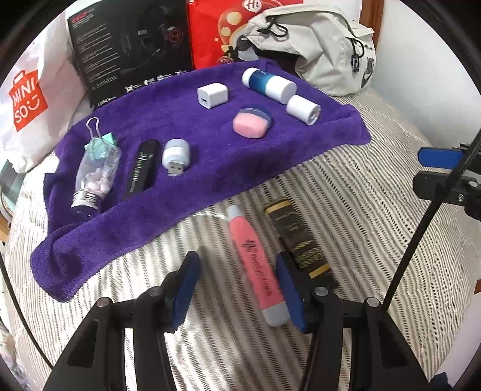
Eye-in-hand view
From where this photo was taken, how far away is the purple cloth at (229, 163)? Round it.
5 inches.
i need the depth for the pink flashlight pen at (264, 284)
Round it.
4 inches.
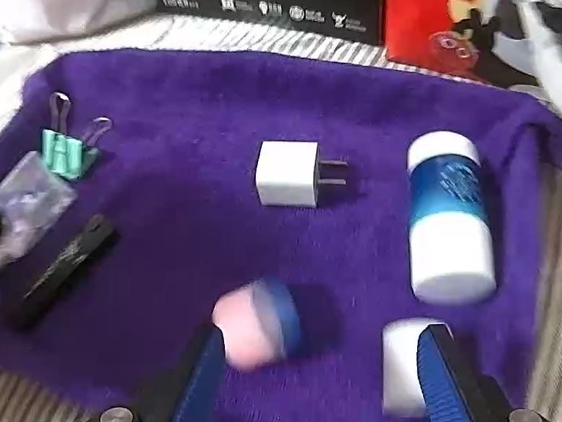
From where this photo was taken, how far away is the blue-white bottle at (449, 238)? Round it.
7 inches.
i need the depth for the purple towel at (174, 176)
Round it.
10 inches.
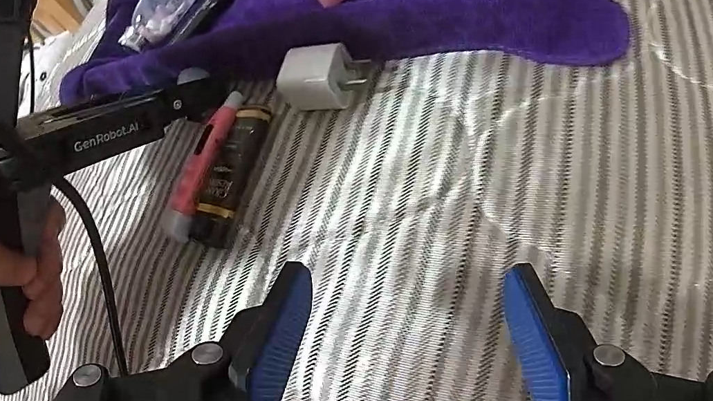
From where this photo was taken, how far away is the white charger at (317, 77)? Round it.
7 inches.
